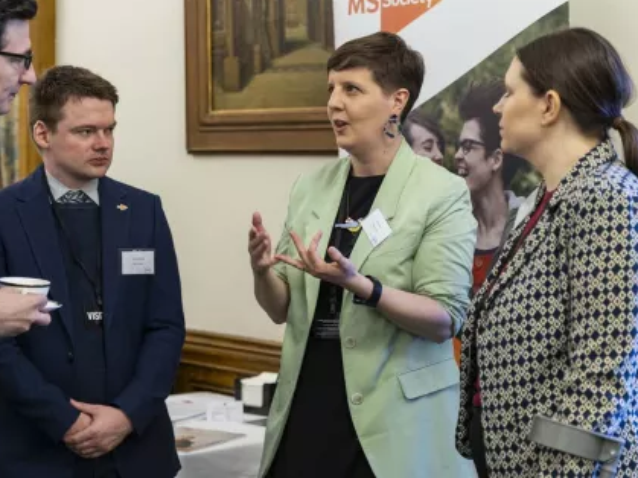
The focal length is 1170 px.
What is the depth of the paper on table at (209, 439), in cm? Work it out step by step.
Endpoints: (174, 429), (245, 435)
Actual size ≈ 21.0 cm
Apparent size = √((245 − 174)² + (435 − 429)²) = 71 px
Distance from the camera = focal length × actual size ÷ apparent size = 1170 × 21.0 ÷ 71 = 346.1 cm
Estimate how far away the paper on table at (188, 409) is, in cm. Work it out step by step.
Endpoints: (167, 408), (209, 400)
Actual size ≈ 14.5 cm
Apparent size = √((209 − 167)² + (408 − 400)²) = 43 px
Distance from the camera = focal length × actual size ÷ apparent size = 1170 × 14.5 ÷ 43 = 394.5 cm
